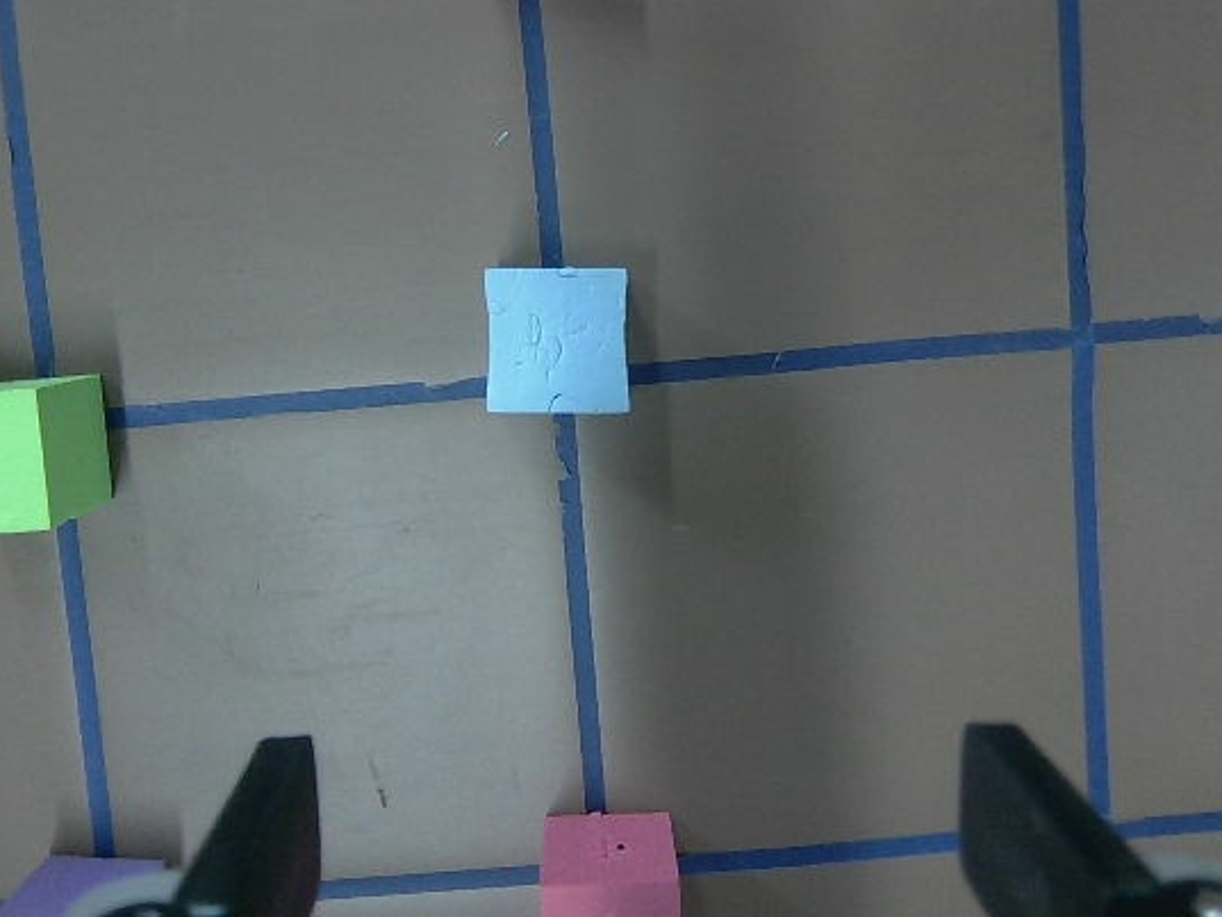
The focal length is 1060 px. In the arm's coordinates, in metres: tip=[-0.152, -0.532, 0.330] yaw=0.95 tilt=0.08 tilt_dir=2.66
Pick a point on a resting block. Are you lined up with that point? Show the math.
Resting block: at (1, 456)
Spot straight below the gripper: (591, 473)
Error right in the picture ≈ -0.246 m
Error up in the picture ≈ 0.021 m
Picture right, in the arm's axes = (cos(yaw), sin(yaw)) = (cos(0.95), sin(0.95)) = (0.582, 0.813)
Picture up, in the arm's axes = (-sin(yaw), cos(yaw)) = (-0.813, 0.582)
Move = error right · picture right + error up · picture up = -0.246 · (0.582, 0.813) + 0.021 · (-0.813, 0.582) = (-0.160, -0.188) m
New position = tip + move = (-0.152, -0.532) + (-0.160, -0.188) = (-0.312, -0.720) m
Length of the move = √((-0.160)² + (-0.188)²) = 0.247 m
Lined up (within 0.02 m)? 0.247 ≥ 0.02, so no
